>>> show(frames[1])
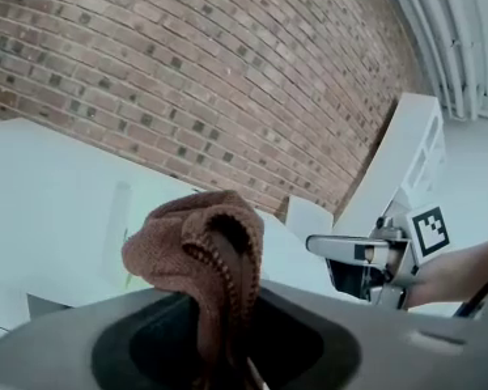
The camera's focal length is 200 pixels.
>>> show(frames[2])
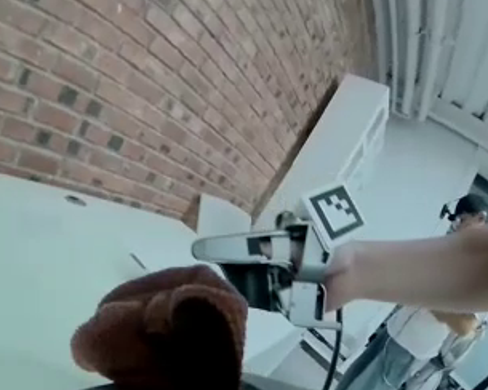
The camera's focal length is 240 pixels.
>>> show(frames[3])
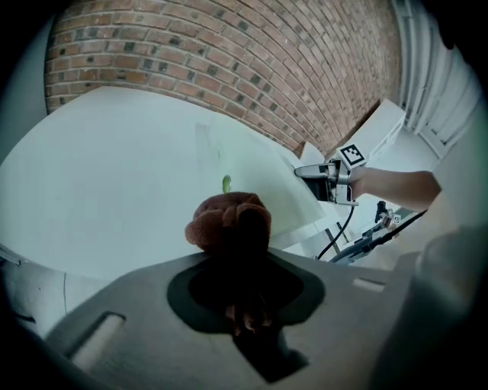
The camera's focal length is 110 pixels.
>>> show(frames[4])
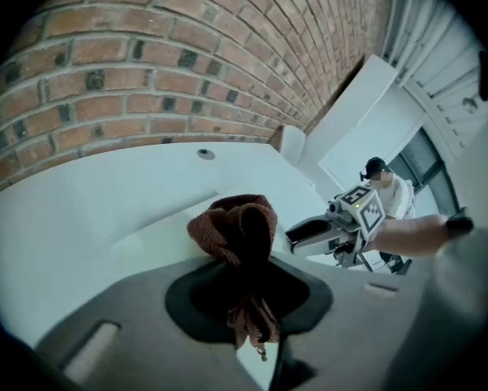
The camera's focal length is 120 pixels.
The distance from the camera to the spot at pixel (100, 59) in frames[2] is five hundred thirty-two millimetres.
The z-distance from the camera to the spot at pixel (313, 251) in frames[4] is one hundred eighty-two millimetres.
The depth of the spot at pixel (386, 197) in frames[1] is one thousand one hundred twenty-two millimetres.
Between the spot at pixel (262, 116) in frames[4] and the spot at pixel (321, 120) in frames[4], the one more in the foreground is the spot at pixel (262, 116) in frames[4].
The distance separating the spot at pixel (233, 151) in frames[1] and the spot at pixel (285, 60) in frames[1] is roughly four hundred seventy-seven millimetres.
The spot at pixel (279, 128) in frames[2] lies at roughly one thousand two hundred ninety-four millimetres from the camera.
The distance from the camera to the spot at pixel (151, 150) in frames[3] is one hundred seventy-one millimetres.
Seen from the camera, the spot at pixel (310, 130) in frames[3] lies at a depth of seven hundred seventy-three millimetres.
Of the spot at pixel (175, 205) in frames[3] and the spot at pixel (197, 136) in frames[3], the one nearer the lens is the spot at pixel (175, 205) in frames[3].
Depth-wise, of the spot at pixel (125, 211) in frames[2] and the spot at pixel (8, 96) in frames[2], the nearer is the spot at pixel (8, 96) in frames[2].
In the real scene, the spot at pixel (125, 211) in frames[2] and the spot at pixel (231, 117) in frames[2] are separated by five hundred sixty-seven millimetres, point to point.
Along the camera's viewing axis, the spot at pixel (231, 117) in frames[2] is nine hundred ninety-six millimetres out.
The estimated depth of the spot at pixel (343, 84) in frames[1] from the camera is nine hundred sixty-six millimetres.
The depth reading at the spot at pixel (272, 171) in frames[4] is five hundred six millimetres.
